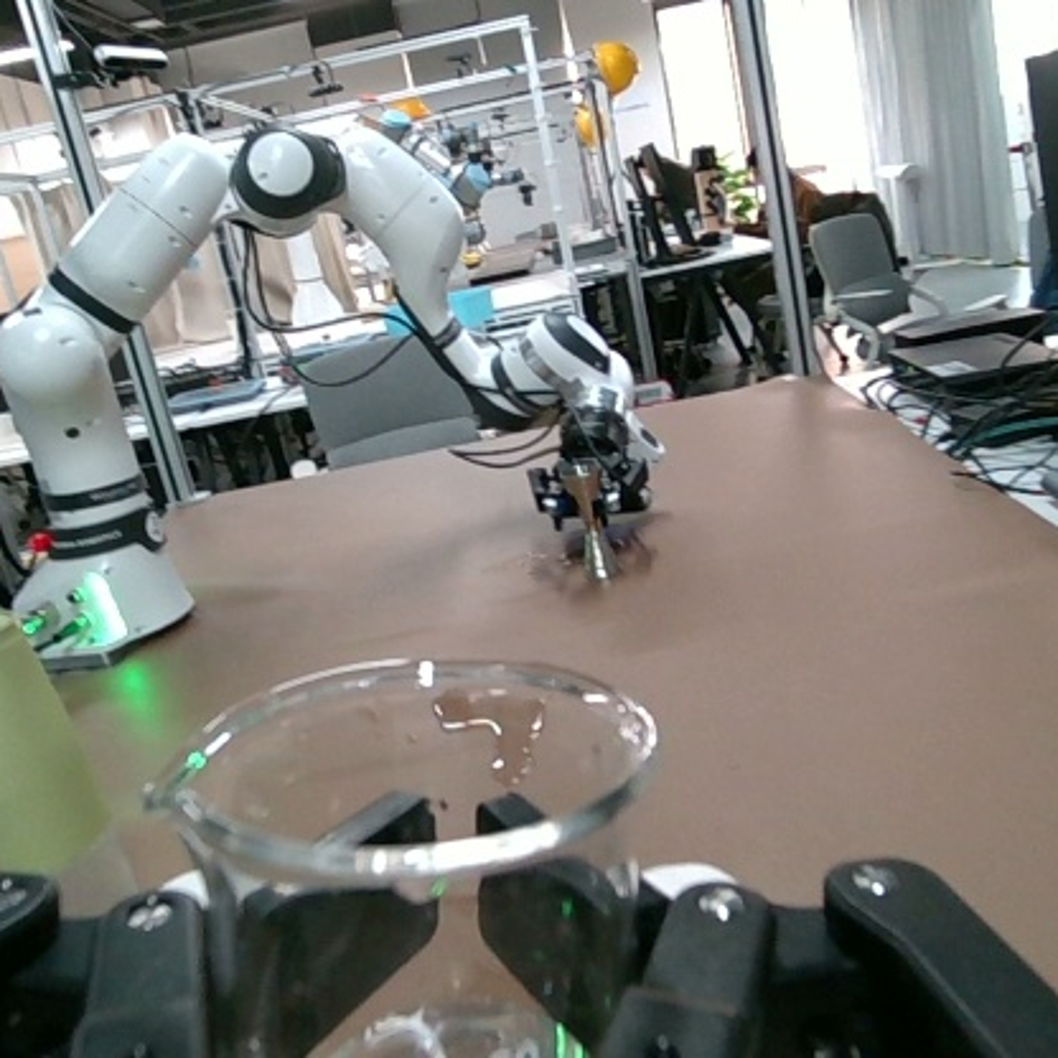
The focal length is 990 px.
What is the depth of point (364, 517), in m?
1.469
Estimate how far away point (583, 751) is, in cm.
15.0
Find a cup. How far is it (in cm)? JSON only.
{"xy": [400, 827], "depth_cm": 13.7}
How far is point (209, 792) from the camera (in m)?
0.134
